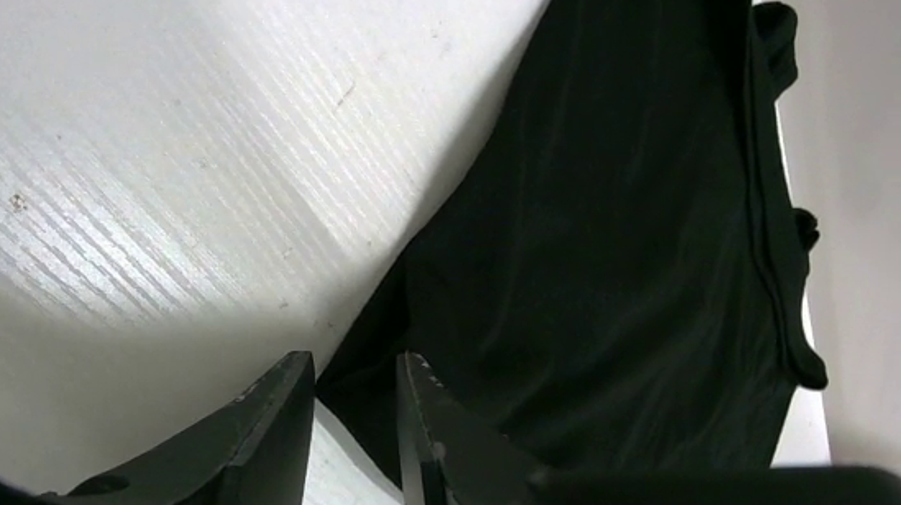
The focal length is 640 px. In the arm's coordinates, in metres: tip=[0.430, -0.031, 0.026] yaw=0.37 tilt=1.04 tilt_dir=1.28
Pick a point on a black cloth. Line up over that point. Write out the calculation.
Black cloth: at (599, 294)
Going straight down, the gripper lands at: (318, 359)
Gap right in the picture ≈ 0.126 m
Gap up in the picture ≈ 0.005 m
Picture right, in the arm's axes = (cos(yaw), sin(yaw)) = (cos(0.37), sin(0.37)) = (0.932, 0.362)
Picture up, in the arm's axes = (-sin(yaw), cos(yaw)) = (-0.362, 0.932)
Move = gap right × picture right + gap up × picture up = 0.126 × (0.932, 0.362) + 0.005 × (-0.362, 0.932) = (0.116, 0.050) m
Goal = tip + move = (0.430, -0.031) + (0.116, 0.050) = (0.546, 0.019) m
Length of the move = √(0.116² + 0.050²) = 0.126 m
Lined up to begin with (within 0.02 m)? 0.126 ≥ 0.02, so no
